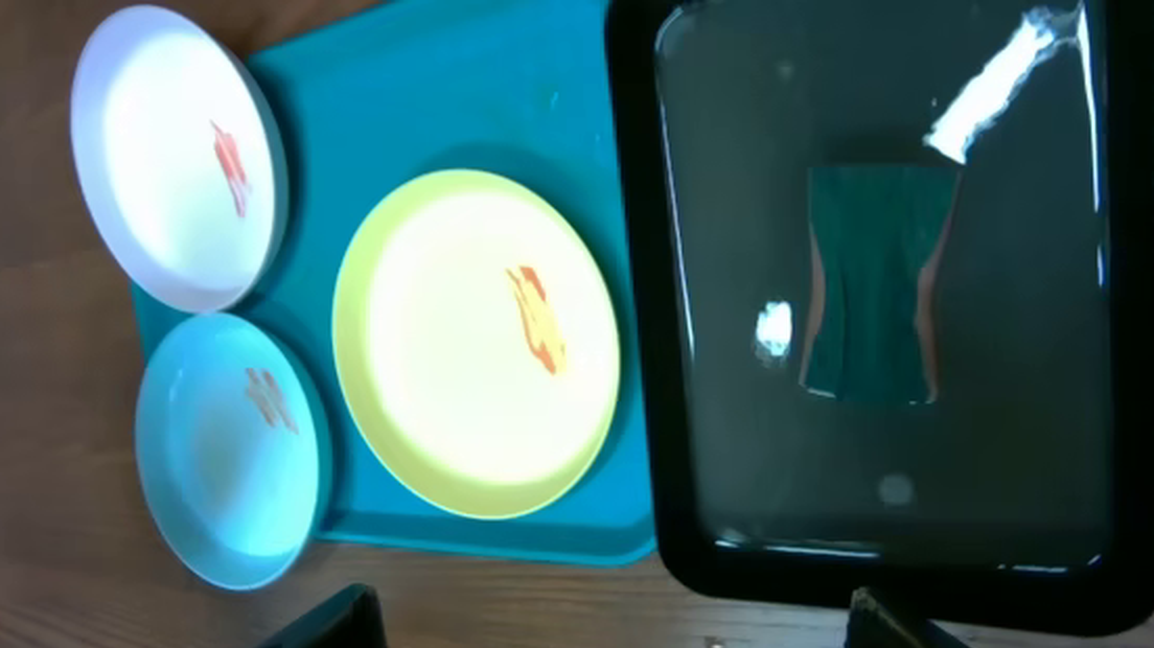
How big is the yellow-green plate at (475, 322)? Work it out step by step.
True span ≈ 18.7 cm
Edge pixels: (476, 172), (476, 517)
Apparent span = 517 − 172 = 345 px
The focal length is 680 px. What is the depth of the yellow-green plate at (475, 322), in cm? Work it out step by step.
Depth = focal length × true span / apparent span = 680 × 18.7 / 345 = 36.9 cm
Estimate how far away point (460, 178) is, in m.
0.354
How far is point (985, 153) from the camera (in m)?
0.262
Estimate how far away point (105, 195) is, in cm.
46.4
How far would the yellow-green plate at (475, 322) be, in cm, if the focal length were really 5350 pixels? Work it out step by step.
Depth = focal length × true span / apparent span = 5350 × 18.7 / 345 = 290.0 cm
